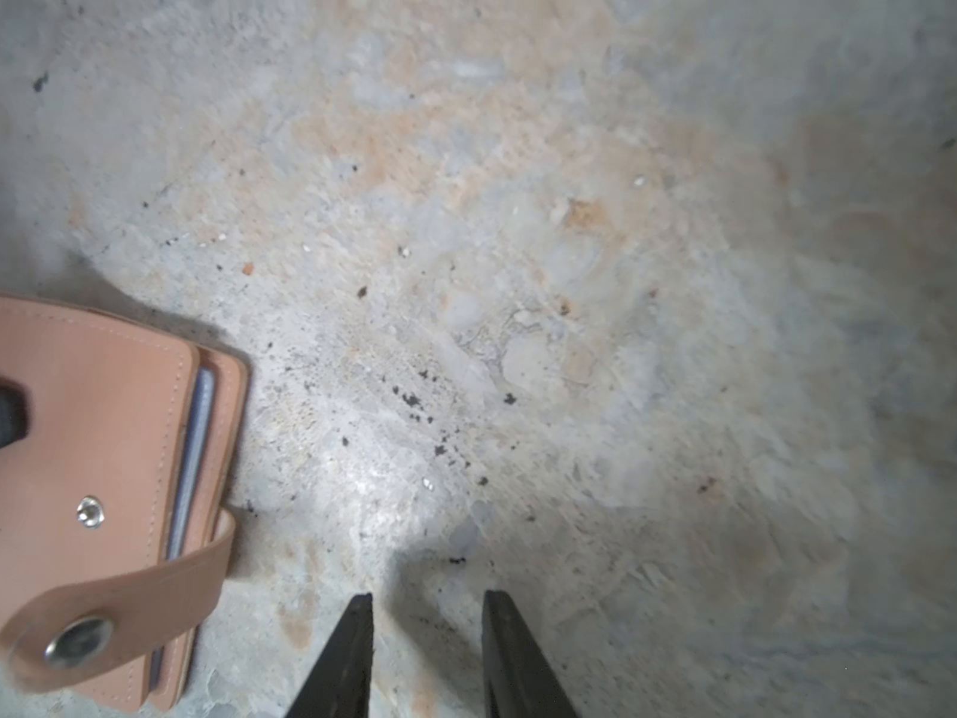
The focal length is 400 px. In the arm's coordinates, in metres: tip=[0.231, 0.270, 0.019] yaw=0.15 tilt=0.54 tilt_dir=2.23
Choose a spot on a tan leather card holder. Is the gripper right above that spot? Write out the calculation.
Tan leather card holder: pixel (102, 375)
Where the gripper would land: (441, 594)
Gap right in the image ≈ -0.088 m
Gap up in the image ≈ 0.052 m
Image right, in the arm's axes = (cos(yaw), sin(yaw)) = (cos(0.15), sin(0.15)) = (0.989, 0.149)
Image up, in the arm's axes = (-sin(yaw), cos(yaw)) = (-0.149, 0.989)
Move = gap right × image right + gap up × image up = -0.088 × (0.989, 0.149) + 0.052 × (-0.149, 0.989) = (-0.095, 0.038) m
Target = tip + move = (0.231, 0.270) + (-0.095, 0.038) = (0.136, 0.308) m
Length of the move = √((-0.095)² + 0.038²) = 0.102 m
Lined up (within 0.02 m)? 0.102 ≥ 0.02, so no
